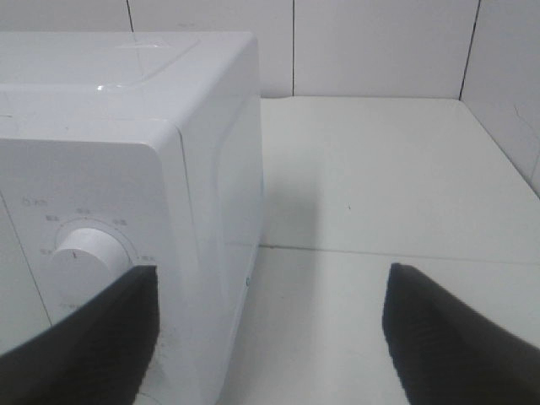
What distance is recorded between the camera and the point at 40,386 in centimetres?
6.3

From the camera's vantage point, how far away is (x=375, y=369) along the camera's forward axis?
37.6 cm

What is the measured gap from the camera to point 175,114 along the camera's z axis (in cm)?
23.2

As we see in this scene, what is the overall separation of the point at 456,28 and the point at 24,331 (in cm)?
88.0

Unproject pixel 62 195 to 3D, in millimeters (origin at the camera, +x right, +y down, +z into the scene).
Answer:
(-106, 4, 217)

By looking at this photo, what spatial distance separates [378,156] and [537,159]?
0.23 metres

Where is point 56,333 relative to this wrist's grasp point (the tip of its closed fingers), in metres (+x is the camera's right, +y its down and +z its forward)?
(-0.041, -0.003, -0.039)

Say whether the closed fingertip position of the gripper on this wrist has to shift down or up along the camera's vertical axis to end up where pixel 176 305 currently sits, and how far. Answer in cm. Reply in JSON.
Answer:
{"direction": "down", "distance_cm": 3.8}

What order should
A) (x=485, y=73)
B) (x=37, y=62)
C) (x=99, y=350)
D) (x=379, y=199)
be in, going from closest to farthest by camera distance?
(x=99, y=350) < (x=37, y=62) < (x=379, y=199) < (x=485, y=73)

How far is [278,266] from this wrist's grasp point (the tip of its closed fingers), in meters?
0.38

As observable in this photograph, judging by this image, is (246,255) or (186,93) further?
(246,255)

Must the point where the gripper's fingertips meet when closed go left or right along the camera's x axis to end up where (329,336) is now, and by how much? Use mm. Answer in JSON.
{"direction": "right", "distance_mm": 56}

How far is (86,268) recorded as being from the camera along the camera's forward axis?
21.8 centimetres

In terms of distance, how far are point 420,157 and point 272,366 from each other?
46.9cm

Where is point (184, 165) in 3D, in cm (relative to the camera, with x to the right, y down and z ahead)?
(-4.8, -1.1, 23.3)

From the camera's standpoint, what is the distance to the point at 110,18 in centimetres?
89.1

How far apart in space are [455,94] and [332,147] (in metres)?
0.35

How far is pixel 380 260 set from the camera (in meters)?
0.50

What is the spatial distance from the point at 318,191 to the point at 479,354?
0.56m

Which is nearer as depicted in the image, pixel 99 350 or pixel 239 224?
pixel 99 350

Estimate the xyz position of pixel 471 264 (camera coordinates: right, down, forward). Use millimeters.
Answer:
(232, 90, 491)

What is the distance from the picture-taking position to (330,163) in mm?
705

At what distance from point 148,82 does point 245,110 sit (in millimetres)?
121

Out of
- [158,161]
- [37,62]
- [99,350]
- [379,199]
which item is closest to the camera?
[99,350]

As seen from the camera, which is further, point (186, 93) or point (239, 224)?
point (239, 224)

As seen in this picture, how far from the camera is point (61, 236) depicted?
23.0 centimetres

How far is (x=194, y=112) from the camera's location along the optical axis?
0.816ft
